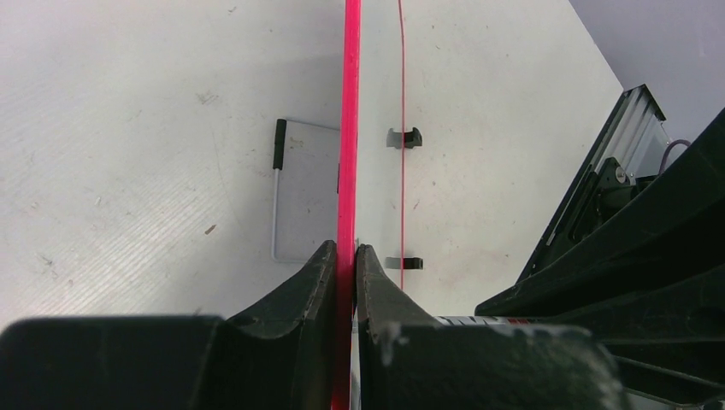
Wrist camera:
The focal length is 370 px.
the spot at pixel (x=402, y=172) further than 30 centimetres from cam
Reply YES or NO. YES
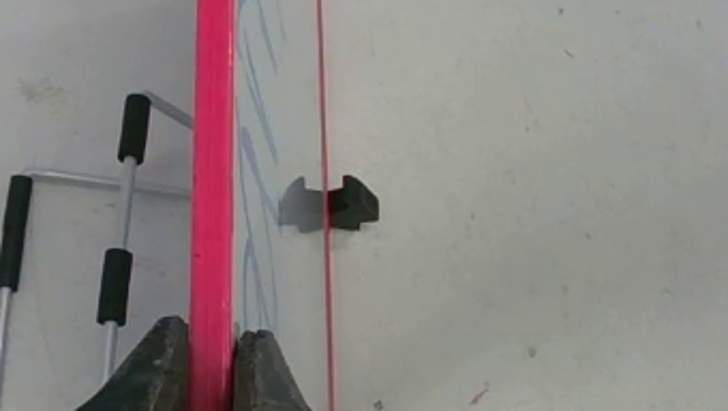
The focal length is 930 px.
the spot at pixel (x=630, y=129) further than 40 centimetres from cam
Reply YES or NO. YES
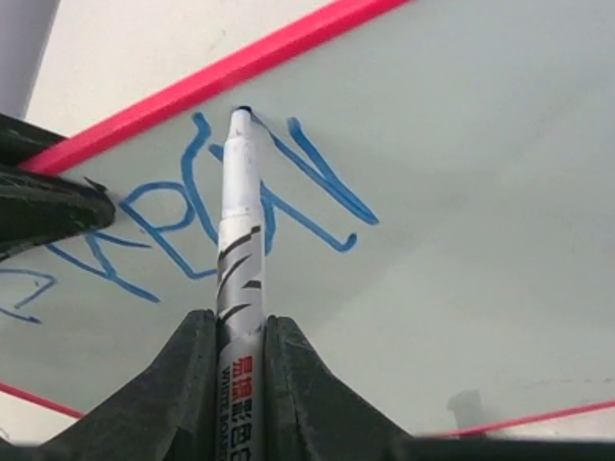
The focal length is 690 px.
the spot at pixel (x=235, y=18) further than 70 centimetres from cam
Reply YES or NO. NO
